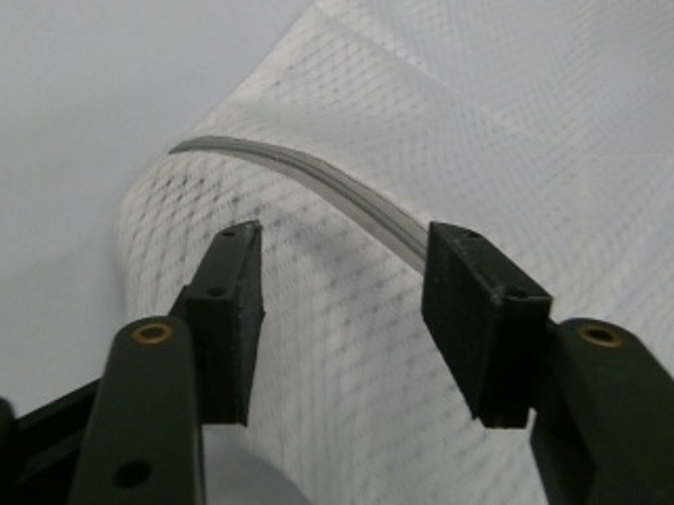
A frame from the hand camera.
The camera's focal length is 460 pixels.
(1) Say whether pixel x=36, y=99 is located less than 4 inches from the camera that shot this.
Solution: no
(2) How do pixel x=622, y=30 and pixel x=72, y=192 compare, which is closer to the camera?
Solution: pixel x=72, y=192
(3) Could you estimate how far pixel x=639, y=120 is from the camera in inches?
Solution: 11.1 inches
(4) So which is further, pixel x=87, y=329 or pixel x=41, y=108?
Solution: pixel x=41, y=108
